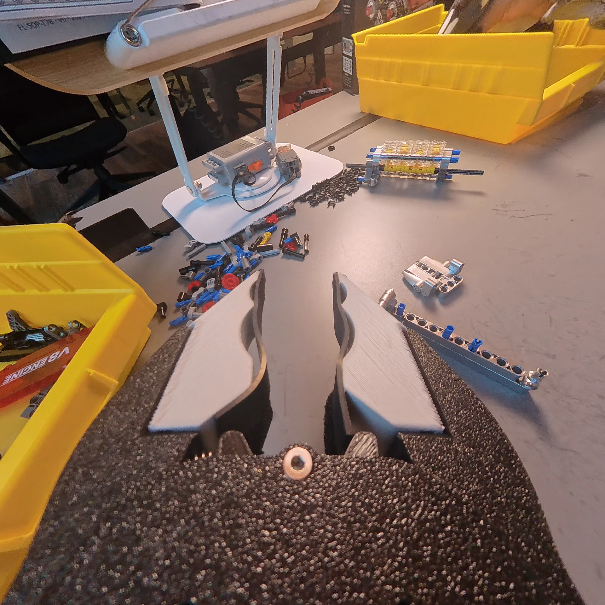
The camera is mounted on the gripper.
The estimated distance from the small grey assembly at <432, 278> to the grey battery box at <239, 160> is 27.2 cm.
The Euclidean distance from the long grey holed beam at <464, 350> to the white stand at <250, 200> measures 28.7 cm.
When the grey battery box at <239, 160> and the grey table at <491, 262> are compared by distance to the camera, the closer is the grey table.
From the lens, the long grey holed beam at <464, 350> is about 16.0 cm away.
Of the small grey assembly at <432, 278> and the white stand at <250, 200>, the one nearer the lens is the small grey assembly.
